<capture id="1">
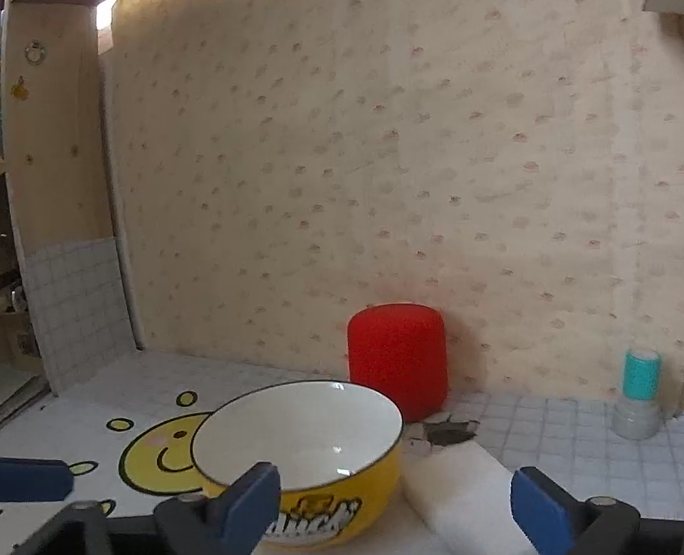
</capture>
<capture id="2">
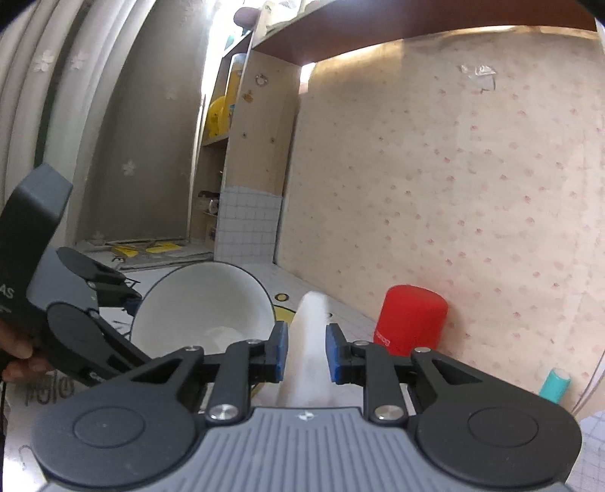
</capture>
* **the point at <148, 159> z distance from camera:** 54.9 centimetres.
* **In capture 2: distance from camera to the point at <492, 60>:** 21.7 centimetres.
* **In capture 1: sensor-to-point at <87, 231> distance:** 51.7 centimetres.
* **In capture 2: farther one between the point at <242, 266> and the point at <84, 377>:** The point at <242, 266>.
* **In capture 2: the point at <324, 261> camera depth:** 49.5 centimetres.
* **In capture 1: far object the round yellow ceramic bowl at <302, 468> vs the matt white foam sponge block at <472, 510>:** The round yellow ceramic bowl.
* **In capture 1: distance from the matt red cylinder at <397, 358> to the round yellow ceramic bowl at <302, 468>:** 11.3 centimetres.
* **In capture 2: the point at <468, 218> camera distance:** 28.4 centimetres.
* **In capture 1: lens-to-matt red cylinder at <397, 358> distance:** 35.1 centimetres.
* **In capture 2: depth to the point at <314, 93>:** 49.2 centimetres.
